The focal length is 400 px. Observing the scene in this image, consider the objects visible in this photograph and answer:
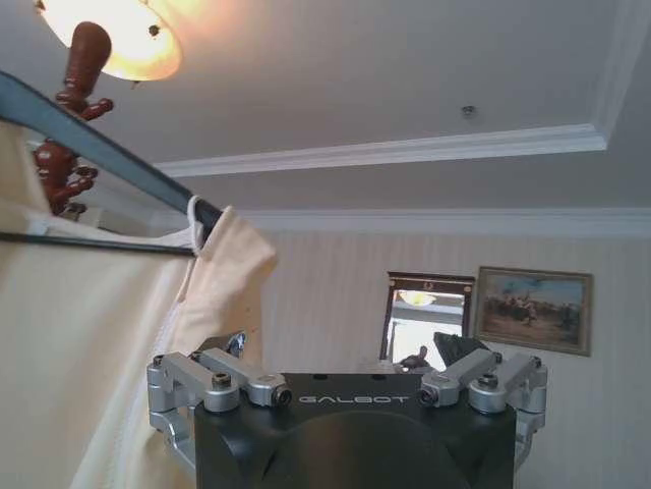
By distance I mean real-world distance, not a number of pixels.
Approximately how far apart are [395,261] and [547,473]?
77.40 inches

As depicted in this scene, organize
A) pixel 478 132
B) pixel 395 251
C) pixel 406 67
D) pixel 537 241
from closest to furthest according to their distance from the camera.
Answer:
pixel 406 67 → pixel 478 132 → pixel 537 241 → pixel 395 251

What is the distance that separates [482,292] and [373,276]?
0.980 metres

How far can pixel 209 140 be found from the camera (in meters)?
3.316

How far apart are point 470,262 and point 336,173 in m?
1.389

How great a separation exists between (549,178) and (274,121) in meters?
1.986

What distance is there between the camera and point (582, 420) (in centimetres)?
277.6

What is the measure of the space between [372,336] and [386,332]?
0.166m

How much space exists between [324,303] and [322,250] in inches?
21.85

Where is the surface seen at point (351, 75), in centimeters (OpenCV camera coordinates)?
(17.4, -97.9, 225.3)

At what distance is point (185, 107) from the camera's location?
2.882 meters

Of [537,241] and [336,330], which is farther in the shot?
[336,330]

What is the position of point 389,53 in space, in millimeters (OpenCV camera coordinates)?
(351, -1003, 2038)

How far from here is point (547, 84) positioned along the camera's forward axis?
2.055 meters

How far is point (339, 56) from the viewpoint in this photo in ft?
6.962

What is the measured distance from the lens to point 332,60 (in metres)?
2.157

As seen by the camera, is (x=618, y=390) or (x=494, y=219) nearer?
(x=618, y=390)

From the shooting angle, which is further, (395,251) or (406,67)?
(395,251)

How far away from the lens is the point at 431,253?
11.826 feet

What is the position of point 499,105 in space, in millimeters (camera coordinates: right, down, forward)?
(1037, -827, 2290)

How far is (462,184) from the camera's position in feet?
10.047

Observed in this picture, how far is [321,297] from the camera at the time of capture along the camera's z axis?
3.974 meters

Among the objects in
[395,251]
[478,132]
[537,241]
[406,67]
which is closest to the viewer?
[406,67]
